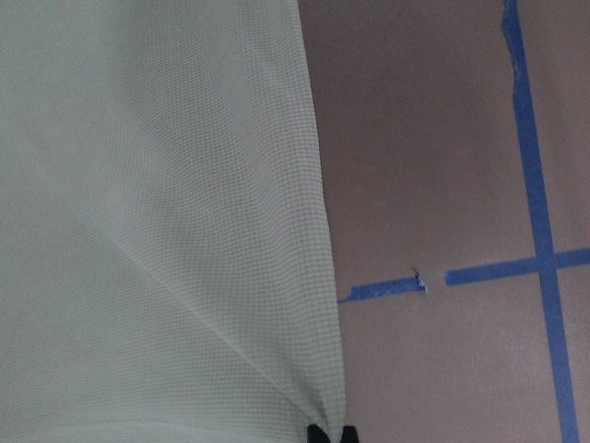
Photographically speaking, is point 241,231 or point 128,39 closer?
point 241,231

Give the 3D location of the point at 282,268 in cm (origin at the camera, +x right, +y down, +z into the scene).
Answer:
(-0.6, 2.1, 18.9)

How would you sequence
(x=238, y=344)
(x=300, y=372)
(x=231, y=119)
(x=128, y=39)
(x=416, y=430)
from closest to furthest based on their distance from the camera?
(x=300, y=372) < (x=238, y=344) < (x=231, y=119) < (x=128, y=39) < (x=416, y=430)

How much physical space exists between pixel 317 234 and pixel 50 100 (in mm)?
222

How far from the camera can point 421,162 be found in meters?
0.258

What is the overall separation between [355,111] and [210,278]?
13.1 cm

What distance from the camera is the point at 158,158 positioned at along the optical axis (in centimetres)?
24.7

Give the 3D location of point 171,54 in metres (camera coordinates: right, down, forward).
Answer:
(-0.075, -0.099, 0.256)

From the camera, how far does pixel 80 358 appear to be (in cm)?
26.8

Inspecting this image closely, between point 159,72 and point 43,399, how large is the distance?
0.729 feet

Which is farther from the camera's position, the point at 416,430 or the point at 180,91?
the point at 416,430

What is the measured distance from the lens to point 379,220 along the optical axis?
0.882 feet

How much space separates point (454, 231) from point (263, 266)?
128 mm

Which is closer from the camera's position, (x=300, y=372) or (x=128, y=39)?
(x=300, y=372)

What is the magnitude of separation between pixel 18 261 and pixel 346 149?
23.7cm

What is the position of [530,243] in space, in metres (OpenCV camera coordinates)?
(0.140, 0.014, 0.254)

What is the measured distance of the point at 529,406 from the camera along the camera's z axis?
0.893 ft

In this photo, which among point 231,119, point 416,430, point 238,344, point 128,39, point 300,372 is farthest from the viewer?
point 416,430

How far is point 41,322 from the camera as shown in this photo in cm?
28.3

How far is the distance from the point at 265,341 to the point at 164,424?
95mm

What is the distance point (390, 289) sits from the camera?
27.5 cm

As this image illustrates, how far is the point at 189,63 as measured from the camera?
251 mm

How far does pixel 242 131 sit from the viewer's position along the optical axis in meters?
0.225
